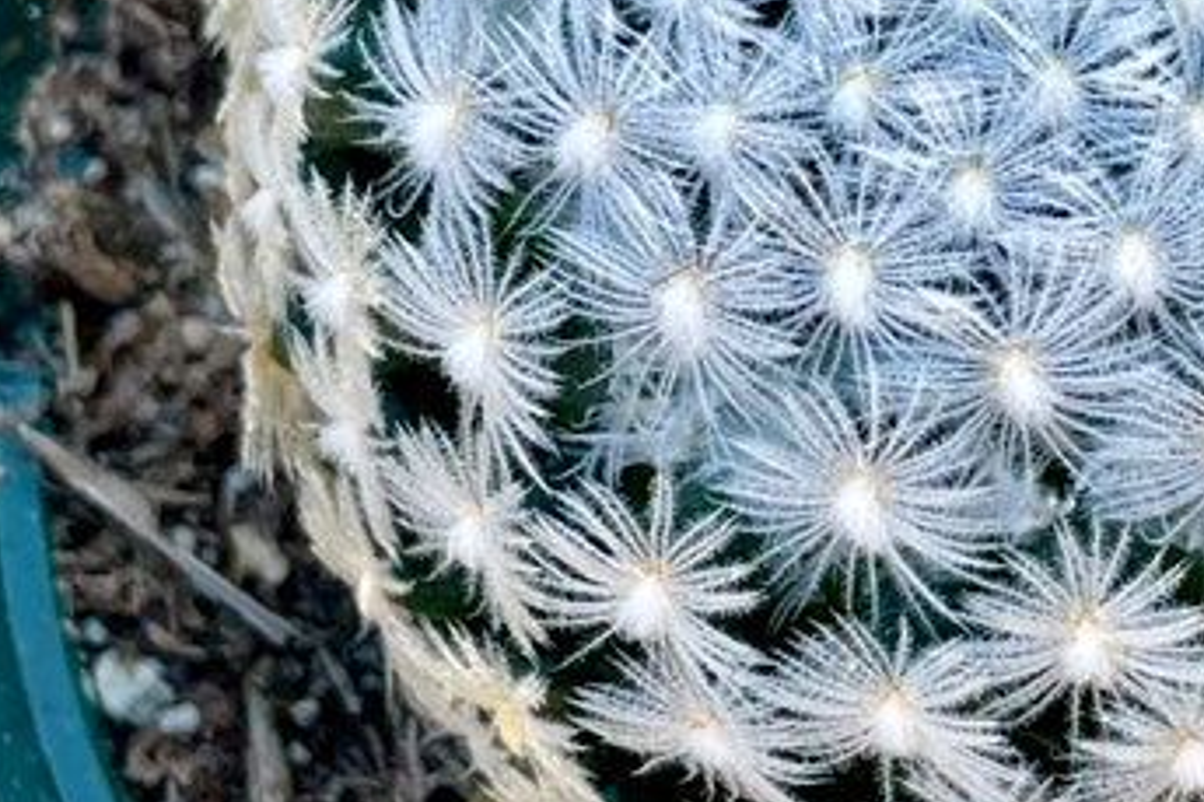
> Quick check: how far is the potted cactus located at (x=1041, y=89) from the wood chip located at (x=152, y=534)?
2.5 in
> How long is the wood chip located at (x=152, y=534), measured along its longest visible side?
0.7 in
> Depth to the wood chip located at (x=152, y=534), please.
7.7 in
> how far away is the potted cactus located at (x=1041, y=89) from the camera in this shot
6.1 in
